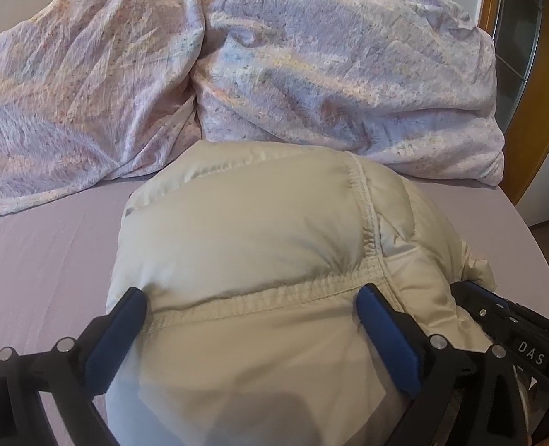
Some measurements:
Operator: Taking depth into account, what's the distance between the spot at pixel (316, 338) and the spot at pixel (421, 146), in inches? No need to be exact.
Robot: 13 in.
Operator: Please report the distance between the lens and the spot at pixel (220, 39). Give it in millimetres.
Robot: 241 mm.
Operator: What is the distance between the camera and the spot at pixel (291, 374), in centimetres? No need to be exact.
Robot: 9 cm.
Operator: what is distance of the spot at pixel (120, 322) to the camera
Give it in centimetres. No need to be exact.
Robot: 8 cm.
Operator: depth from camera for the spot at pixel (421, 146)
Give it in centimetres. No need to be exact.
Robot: 32 cm.
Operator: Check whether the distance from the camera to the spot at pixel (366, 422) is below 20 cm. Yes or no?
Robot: Yes.
